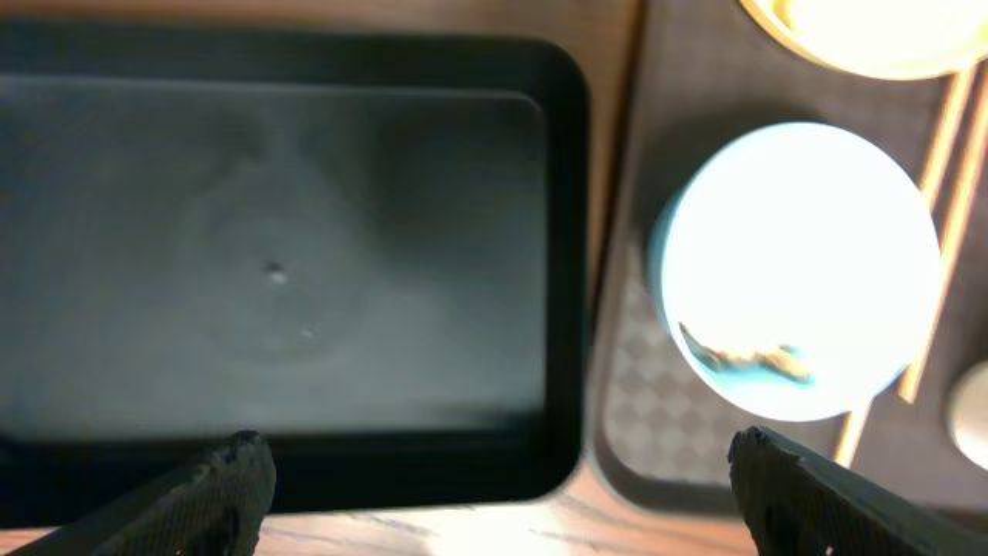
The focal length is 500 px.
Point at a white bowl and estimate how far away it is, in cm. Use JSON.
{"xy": [794, 252], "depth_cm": 25.0}
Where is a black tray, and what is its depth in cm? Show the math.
Position in the image: (294, 198)
Edges: (294, 33), (294, 510)
Apparent size = 510 - 33 = 477 px
True size ~ 20.7 cm
Distance from the camera = focal length * true size / apparent size = 500 * 20.7 / 477 = 21.7 cm
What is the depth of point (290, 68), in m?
0.22
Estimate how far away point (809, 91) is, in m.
0.25
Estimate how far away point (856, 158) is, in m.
0.21
